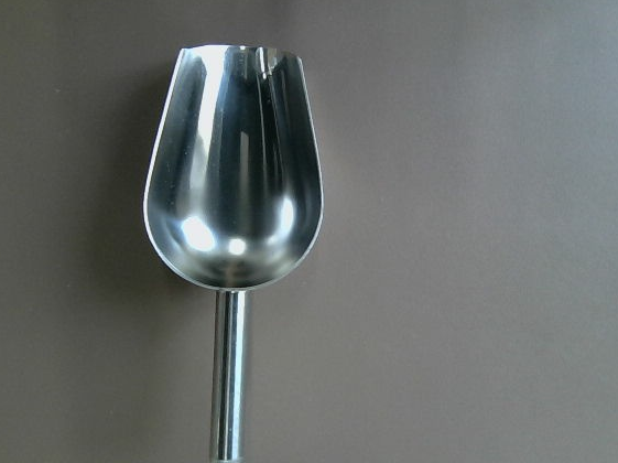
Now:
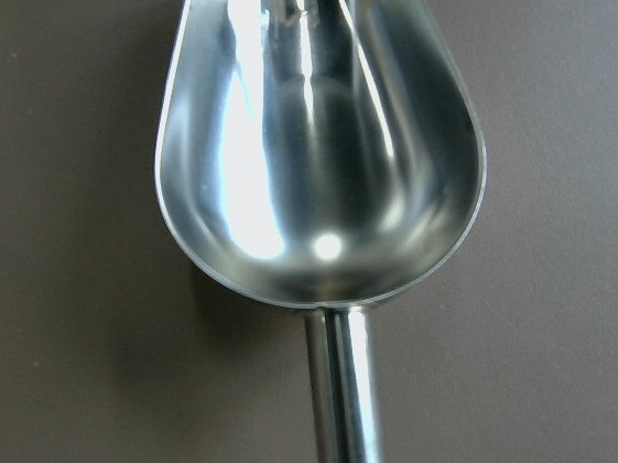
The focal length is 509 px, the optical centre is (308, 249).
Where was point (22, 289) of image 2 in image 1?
[60, 241]
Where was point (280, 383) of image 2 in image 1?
[207, 313]
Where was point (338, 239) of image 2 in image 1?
[242, 243]
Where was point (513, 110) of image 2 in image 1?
[368, 170]
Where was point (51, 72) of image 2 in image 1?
[81, 105]
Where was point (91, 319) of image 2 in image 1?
[101, 264]
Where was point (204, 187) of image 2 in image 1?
[171, 203]
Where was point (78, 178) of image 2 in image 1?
[96, 178]
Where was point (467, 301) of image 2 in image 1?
[319, 281]
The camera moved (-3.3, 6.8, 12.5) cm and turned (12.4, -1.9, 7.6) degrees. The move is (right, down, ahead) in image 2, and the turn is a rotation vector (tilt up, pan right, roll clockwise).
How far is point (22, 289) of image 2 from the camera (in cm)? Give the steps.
Match in image 1: (60, 241)
Lens distortion: small
Without the rotation = (60, 241) rotated by (-12.4, 1.9, -7.6) degrees = (83, 384)
Parallax in y = 384 - 289 = 95 px
Pixels from centre = 384 - 249 = 135 px
Depth = (focal length * move down - pixels from centre * move ahead) / parallax = (509 * 6.8 - 135 * 12.5) / 95 = (3461.2 - 1687.5) / 95 = 1773.7 / 95 = 18.7 cm
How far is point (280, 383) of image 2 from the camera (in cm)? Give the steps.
Match in image 1: (207, 313)
Lens distortion: small
Without the rotation = (207, 313) rotated by (-12.4, 1.9, -7.6) degrees = (237, 442)
Parallax in y = 442 - 383 = 59 px
Pixels from centre = 442 - 249 = 193 px
Depth = (focal length * move down - pixels from centre * move ahead) / parallax = (509 * 6.8 - 193 * 12.5) / 59 = (3461.2 - 2412.5) / 59 = 1048.7 / 59 = 17.8 cm
